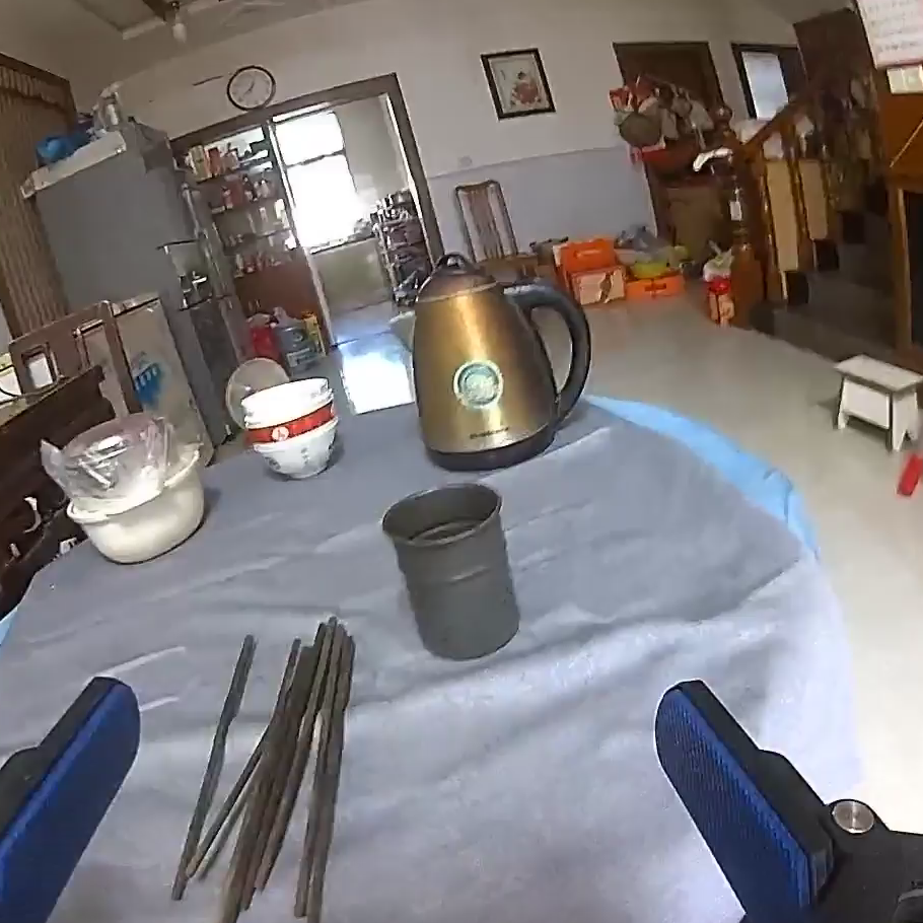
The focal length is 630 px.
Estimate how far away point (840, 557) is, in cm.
121.5
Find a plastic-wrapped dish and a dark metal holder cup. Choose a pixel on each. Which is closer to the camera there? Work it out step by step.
Plastic-wrapped dish: pixel (140, 494), depth ≈ 67.5 cm
Dark metal holder cup: pixel (456, 570), depth ≈ 39.6 cm
Depths: 39.6 < 67.5
Answer: dark metal holder cup
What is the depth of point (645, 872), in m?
0.239
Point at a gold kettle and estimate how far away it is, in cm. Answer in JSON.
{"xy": [484, 383], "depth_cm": 65.5}
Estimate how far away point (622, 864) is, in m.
0.248
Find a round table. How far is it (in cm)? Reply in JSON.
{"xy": [585, 758], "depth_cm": 31.5}
